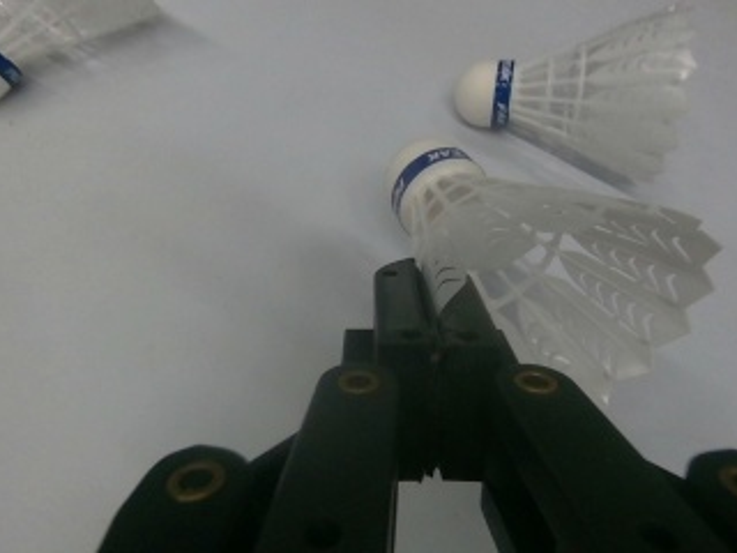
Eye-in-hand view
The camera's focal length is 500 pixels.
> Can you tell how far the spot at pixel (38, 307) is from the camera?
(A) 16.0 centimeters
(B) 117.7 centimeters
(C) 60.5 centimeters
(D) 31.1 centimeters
A
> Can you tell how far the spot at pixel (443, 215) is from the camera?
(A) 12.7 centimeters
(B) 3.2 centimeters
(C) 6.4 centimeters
A
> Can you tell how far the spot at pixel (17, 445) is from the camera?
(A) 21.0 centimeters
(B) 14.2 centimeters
B
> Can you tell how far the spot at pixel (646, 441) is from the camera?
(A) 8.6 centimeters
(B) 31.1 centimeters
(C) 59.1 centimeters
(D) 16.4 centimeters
D
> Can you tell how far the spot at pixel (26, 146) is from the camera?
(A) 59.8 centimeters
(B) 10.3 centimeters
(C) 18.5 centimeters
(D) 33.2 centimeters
C
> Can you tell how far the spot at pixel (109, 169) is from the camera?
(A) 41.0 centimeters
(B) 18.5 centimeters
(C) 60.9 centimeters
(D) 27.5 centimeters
B
